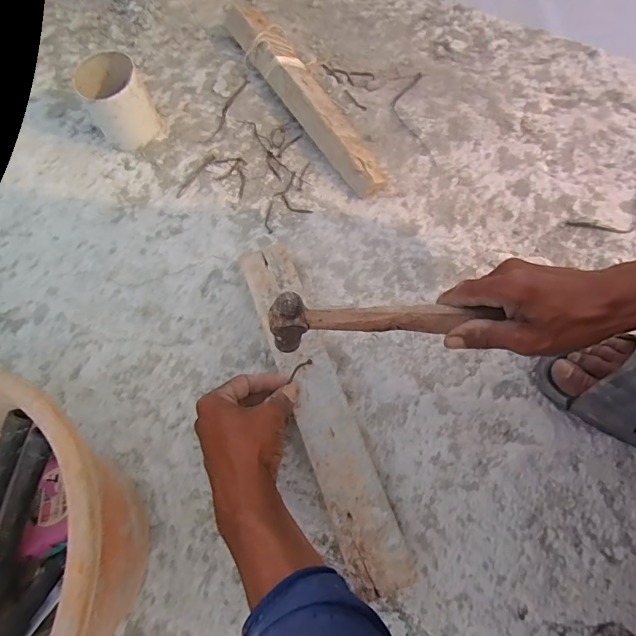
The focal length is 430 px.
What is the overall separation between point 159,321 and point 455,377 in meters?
0.34

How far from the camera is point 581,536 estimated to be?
0.41 meters

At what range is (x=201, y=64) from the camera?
627 millimetres

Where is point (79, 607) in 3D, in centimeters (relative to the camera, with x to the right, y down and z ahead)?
(-13.0, 15.8, 23.5)

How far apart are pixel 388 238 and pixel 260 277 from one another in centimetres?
17.0

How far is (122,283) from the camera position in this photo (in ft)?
1.68

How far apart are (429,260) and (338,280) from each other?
11.3 cm

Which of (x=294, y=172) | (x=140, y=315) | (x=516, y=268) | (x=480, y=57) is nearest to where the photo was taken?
(x=516, y=268)

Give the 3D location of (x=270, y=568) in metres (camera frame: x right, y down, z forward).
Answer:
(-0.029, 0.155, 0.265)

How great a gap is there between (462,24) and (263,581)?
0.77 meters

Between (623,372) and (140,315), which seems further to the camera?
(140,315)

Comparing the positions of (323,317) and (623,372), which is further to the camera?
(623,372)

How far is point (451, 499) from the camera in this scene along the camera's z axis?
0.42 m

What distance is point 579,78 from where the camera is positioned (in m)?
0.62

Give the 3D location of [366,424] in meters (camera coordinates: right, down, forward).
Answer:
(0.051, 0.112, 0.451)

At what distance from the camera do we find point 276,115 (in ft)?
1.96

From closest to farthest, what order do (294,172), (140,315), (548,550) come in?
(548,550) < (140,315) < (294,172)

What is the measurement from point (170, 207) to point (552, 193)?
0.48 meters

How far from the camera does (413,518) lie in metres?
0.42

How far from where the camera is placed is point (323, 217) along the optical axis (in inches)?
21.27

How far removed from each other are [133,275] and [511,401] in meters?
0.45

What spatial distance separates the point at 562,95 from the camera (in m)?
0.61

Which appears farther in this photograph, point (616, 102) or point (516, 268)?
point (616, 102)
